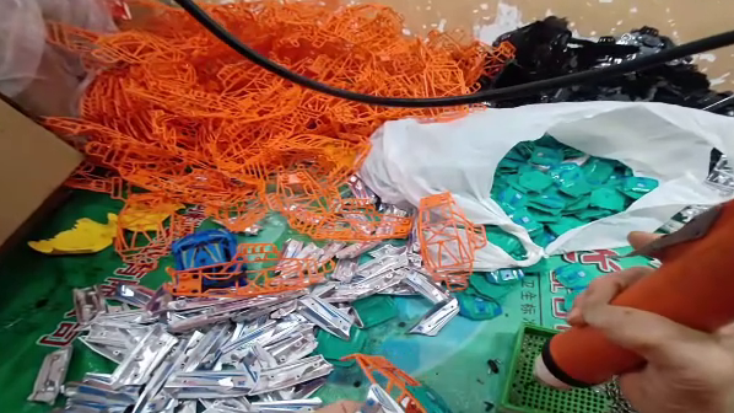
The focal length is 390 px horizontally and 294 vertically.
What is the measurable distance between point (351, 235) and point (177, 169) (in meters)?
0.253

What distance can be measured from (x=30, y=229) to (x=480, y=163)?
479mm

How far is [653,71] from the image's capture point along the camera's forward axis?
57.3 centimetres

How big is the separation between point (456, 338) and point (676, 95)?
1.882ft

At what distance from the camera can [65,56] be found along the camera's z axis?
1.871ft

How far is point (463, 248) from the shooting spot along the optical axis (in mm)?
369

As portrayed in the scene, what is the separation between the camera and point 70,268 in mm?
458

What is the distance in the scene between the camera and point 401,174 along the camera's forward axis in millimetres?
443

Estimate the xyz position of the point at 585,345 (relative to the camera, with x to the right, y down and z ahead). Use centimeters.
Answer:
(12.6, 10.7, 19.8)

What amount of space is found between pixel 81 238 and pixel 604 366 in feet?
1.744

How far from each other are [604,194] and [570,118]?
133mm

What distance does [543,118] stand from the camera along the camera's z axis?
1.345ft

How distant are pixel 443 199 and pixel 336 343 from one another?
0.207m

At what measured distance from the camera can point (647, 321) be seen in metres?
0.140

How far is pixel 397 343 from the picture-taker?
332mm

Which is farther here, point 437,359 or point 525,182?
point 525,182

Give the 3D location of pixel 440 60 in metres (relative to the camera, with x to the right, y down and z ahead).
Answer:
(0.101, -0.257, 0.539)

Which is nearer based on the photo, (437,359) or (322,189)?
(437,359)

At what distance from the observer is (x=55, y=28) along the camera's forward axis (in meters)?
0.545

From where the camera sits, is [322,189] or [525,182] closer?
[525,182]

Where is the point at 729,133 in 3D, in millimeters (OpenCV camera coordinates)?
(390, -109, 365)
